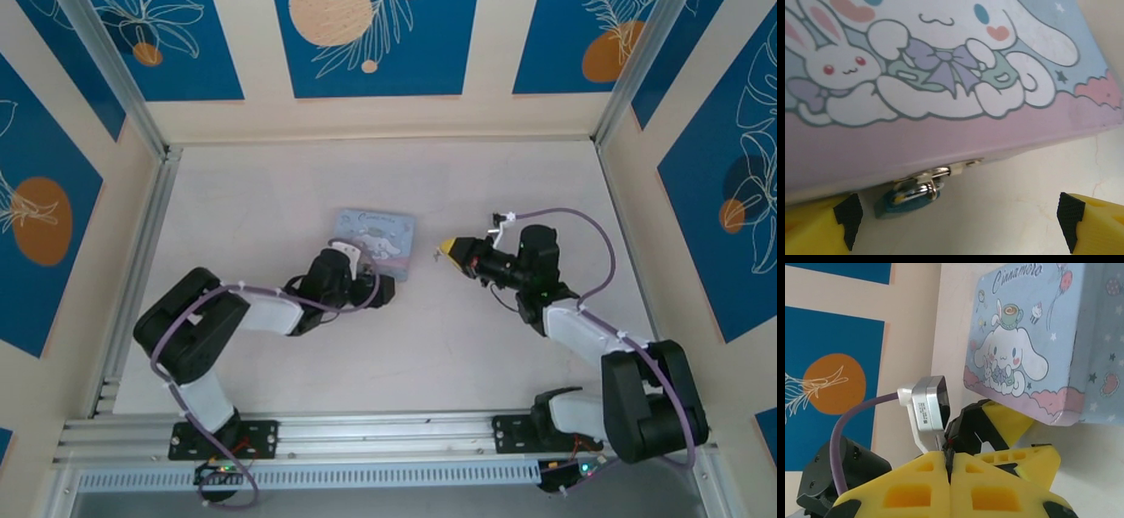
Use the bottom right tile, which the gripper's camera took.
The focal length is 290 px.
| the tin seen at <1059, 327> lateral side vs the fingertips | right |
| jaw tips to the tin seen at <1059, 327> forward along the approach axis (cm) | 11.3 |
